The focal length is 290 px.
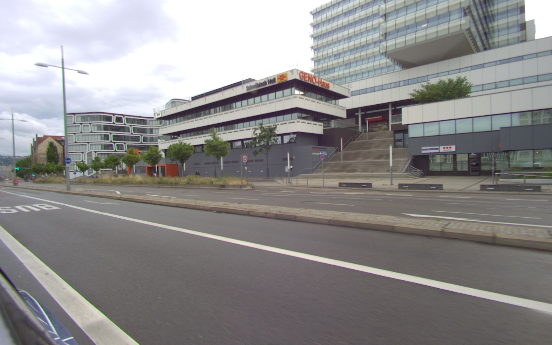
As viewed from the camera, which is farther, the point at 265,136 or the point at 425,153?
the point at 265,136

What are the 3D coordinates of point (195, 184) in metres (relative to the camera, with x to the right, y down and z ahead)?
(-8.97, 1.52, 33.85)

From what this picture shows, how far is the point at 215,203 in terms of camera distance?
39.0 feet

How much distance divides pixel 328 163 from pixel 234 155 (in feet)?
72.8

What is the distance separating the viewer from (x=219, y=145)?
35917mm

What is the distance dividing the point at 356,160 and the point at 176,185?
28.0 metres

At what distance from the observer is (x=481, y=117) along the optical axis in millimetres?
34010

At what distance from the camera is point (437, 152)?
1464 inches

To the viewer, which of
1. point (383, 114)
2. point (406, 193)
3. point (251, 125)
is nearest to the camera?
point (406, 193)

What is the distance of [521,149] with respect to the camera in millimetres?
28535

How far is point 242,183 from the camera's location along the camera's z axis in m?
28.8

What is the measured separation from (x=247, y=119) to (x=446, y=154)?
3632cm

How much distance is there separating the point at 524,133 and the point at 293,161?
2962 cm

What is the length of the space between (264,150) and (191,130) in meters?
28.5

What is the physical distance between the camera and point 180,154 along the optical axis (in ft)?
130

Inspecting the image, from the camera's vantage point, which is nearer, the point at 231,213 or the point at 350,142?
the point at 231,213

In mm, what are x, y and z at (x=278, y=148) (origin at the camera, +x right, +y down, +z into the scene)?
(1265, -4084, 52858)

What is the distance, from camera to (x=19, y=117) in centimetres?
5546

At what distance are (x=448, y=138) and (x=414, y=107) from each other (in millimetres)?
5827

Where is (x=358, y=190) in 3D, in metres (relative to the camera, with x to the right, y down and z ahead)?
(6.77, 1.43, 22.28)

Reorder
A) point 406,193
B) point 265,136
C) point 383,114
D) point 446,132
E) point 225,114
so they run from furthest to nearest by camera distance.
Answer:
point 383,114
point 225,114
point 265,136
point 446,132
point 406,193

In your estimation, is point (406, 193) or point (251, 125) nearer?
point (406, 193)

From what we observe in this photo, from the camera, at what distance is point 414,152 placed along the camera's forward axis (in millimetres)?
38989
